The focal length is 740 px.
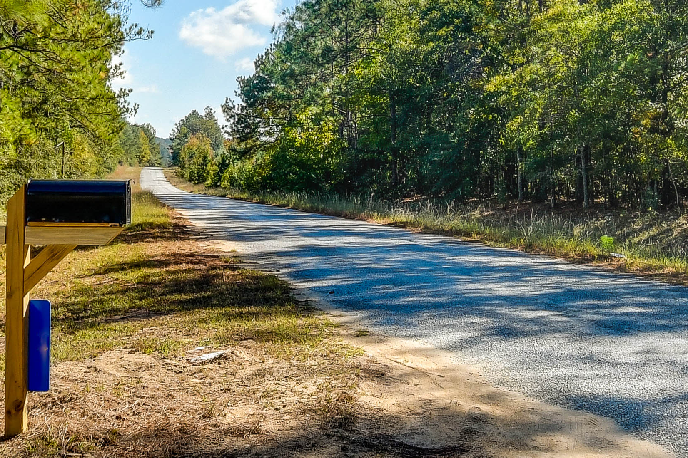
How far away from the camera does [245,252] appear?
46.4 ft

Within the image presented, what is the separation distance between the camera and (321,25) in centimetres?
4098

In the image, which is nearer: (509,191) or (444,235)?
(444,235)

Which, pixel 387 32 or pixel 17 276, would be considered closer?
pixel 17 276

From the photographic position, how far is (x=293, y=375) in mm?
5263

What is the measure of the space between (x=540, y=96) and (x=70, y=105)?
1286 centimetres

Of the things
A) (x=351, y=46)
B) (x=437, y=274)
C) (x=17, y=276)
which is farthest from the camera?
(x=351, y=46)

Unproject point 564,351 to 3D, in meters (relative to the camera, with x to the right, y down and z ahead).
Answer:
(1.82, 0.98, 6.00)

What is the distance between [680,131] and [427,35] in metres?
12.8

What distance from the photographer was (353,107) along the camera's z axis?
115ft

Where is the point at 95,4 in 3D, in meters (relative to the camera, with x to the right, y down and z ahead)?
(-4.34, -4.02, 13.41)

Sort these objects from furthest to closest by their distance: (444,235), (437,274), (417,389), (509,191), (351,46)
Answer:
1. (351,46)
2. (509,191)
3. (444,235)
4. (437,274)
5. (417,389)

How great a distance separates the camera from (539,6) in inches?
1039

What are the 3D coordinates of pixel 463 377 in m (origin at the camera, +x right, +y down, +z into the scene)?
(0.88, 1.04, 5.34)

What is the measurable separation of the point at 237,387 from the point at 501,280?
5.71m

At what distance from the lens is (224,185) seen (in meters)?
64.6

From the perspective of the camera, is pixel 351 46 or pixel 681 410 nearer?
pixel 681 410

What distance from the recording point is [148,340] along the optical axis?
21.3ft

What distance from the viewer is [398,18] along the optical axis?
33.0 meters

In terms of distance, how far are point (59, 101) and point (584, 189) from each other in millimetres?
15062

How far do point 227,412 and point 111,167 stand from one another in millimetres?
35451

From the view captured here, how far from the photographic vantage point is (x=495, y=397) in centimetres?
486

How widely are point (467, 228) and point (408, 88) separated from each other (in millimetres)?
15171
